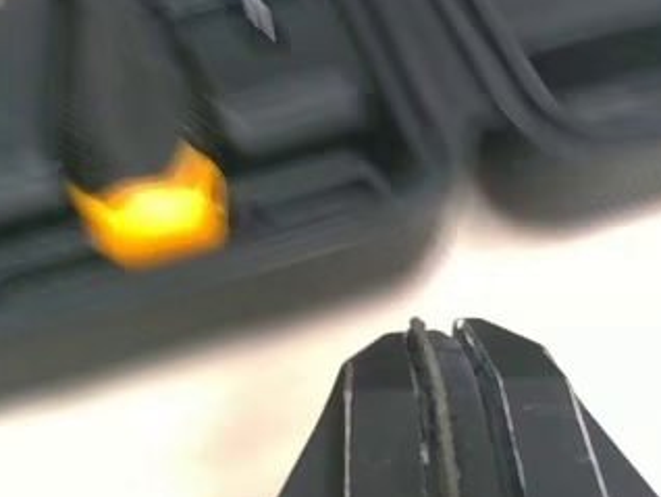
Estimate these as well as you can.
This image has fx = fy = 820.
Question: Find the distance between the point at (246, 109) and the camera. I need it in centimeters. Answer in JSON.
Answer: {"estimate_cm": 16.0}

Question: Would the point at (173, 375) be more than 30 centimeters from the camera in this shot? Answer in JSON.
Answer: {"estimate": false}

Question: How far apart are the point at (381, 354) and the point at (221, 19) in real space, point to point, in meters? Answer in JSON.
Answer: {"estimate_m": 0.116}

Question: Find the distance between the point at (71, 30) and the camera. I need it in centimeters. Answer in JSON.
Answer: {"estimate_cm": 17.4}

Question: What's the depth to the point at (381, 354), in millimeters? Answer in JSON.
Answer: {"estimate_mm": 82}

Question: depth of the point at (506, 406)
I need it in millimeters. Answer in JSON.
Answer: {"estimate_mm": 70}

